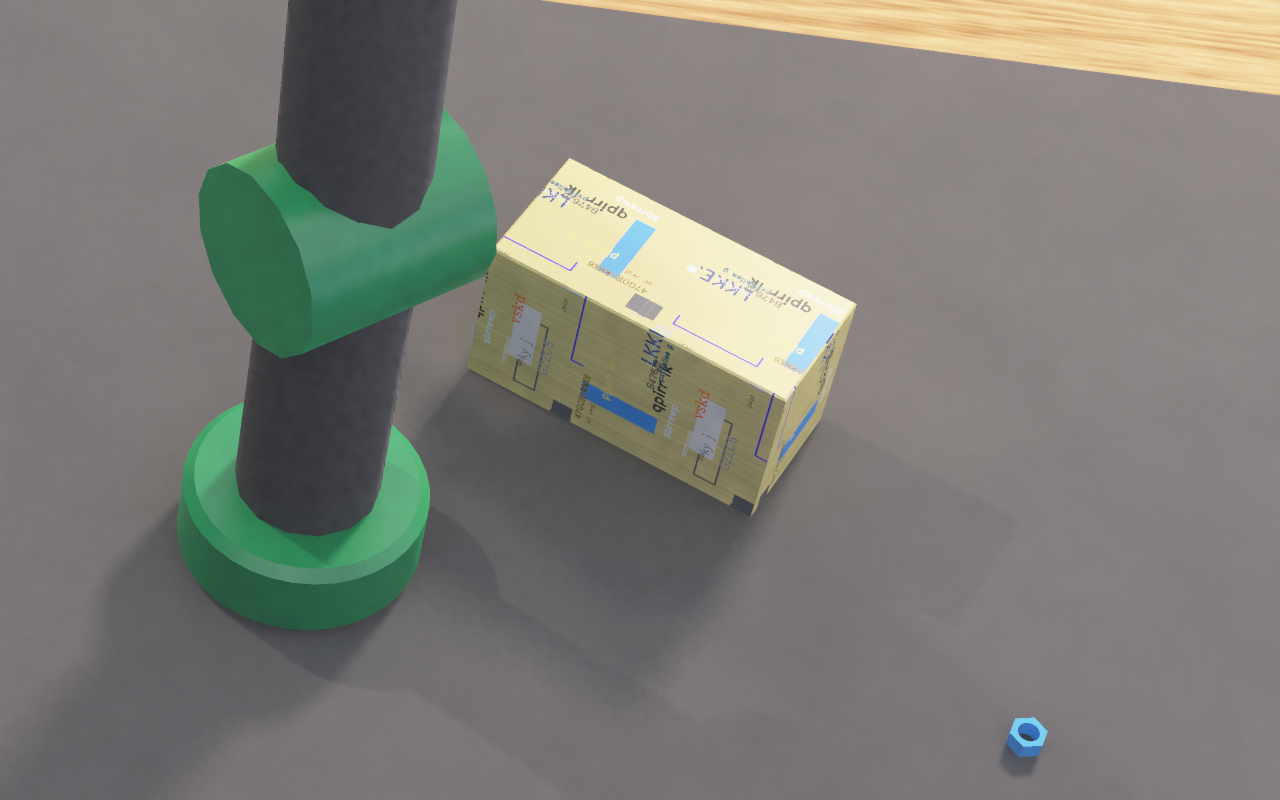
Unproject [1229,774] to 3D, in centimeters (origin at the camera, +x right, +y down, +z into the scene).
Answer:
(22.0, 14.0, 134.5)

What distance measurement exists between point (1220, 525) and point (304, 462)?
0.383 m

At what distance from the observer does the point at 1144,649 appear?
137.8 cm

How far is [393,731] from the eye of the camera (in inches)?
50.92

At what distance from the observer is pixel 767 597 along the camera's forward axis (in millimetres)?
1364

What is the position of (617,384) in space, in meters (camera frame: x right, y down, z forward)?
(-0.009, -0.006, 1.377)

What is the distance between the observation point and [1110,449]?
1.444 metres

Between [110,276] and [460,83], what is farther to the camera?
[460,83]

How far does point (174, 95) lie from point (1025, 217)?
1.184 ft

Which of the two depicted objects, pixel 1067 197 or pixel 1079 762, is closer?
pixel 1079 762

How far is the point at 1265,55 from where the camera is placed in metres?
2.859

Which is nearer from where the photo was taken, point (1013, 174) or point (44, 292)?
point (44, 292)

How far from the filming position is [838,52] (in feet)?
5.161

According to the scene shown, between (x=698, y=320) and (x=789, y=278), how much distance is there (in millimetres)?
45

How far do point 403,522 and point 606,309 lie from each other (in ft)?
0.378

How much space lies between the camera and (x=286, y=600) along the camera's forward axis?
129.9 centimetres

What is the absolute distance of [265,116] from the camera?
1488 millimetres
